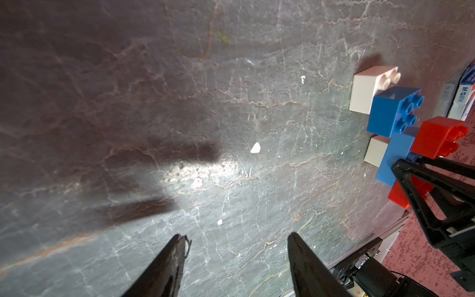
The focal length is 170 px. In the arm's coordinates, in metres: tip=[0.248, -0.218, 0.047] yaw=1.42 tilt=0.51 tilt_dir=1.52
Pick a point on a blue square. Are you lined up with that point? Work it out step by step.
Blue square: at (394, 103)
Going straight down, the gripper lands at: (212, 201)
Gap right in the image ≈ 0.147 m
Gap up in the image ≈ 0.061 m
Image right, in the arm's axes = (cos(yaw), sin(yaw)) = (cos(1.42), sin(1.42)) = (0.150, 0.989)
Image up, in the arm's axes = (-sin(yaw), cos(yaw)) = (-0.989, 0.150)
Move = gap right × image right + gap up × image up = 0.147 × (0.150, 0.989) + 0.061 × (-0.989, 0.150) = (-0.038, 0.155) m
Goal = tip + move = (0.248, -0.218) + (-0.038, 0.155) = (0.210, -0.063) m
Distance to move = √((-0.038)² + 0.155²) = 0.160 m
Lined up (within 0.02 m)? 0.160 ≥ 0.02, so no
